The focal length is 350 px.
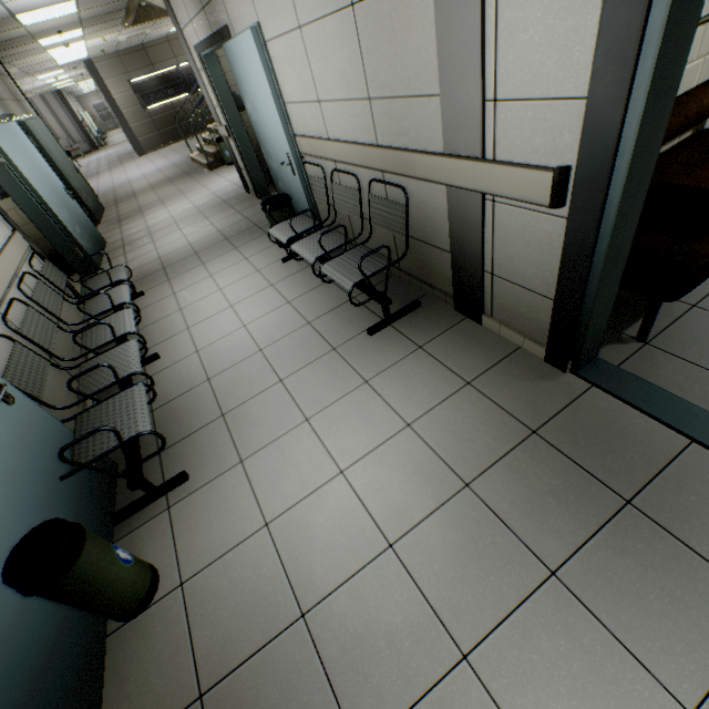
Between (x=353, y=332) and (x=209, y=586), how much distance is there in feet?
6.46

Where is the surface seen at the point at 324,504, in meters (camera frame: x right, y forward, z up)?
(-0.17, 1.98, -0.84)

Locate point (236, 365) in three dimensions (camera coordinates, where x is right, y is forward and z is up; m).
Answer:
(-1.03, 3.09, -0.09)

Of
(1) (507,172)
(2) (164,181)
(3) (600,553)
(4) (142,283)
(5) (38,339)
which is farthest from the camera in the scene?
(2) (164,181)

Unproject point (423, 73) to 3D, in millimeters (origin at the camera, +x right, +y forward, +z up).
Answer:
(389, 1991, 1577)

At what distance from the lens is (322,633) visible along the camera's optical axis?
156cm

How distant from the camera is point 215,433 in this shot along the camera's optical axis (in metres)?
2.57

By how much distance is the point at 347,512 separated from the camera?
192cm

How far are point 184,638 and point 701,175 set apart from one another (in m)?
4.18

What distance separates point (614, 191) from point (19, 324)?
4011mm

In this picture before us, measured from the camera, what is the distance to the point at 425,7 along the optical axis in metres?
1.77

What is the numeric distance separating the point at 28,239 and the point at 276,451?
3922 millimetres

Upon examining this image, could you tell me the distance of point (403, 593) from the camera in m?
1.59

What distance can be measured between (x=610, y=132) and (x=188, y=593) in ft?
9.19

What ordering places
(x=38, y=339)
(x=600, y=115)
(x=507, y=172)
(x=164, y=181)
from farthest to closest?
(x=164, y=181)
(x=38, y=339)
(x=507, y=172)
(x=600, y=115)

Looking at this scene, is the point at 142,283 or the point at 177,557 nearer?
the point at 177,557

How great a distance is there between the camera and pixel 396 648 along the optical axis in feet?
4.79

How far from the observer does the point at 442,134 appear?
206 cm

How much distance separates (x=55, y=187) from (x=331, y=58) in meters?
5.55

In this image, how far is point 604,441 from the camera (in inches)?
73.2

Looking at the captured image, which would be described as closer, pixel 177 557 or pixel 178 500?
pixel 177 557

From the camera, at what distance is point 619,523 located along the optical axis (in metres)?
1.58

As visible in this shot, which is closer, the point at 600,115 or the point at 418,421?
the point at 600,115
